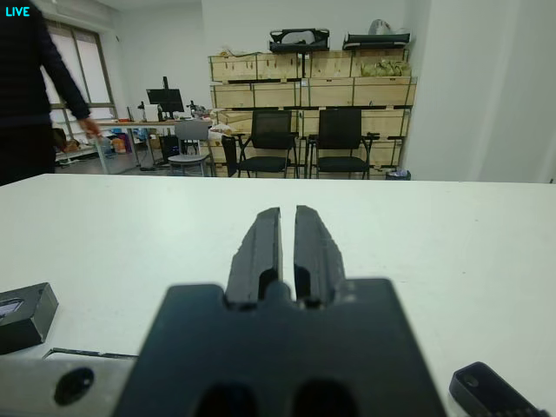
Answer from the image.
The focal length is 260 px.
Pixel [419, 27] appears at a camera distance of 2.54 m.
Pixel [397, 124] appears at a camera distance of 2.82 m.
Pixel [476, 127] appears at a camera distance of 2.35 m.
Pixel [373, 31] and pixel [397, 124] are 1.20 m apart.
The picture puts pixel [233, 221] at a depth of 0.41 m.
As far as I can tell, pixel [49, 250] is 0.34 m from the camera.
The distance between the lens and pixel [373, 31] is 3.00 m.
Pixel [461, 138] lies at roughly 2.47 m from the camera.
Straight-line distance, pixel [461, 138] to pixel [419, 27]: 1.20 m.
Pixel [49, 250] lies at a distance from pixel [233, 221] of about 0.24 m.
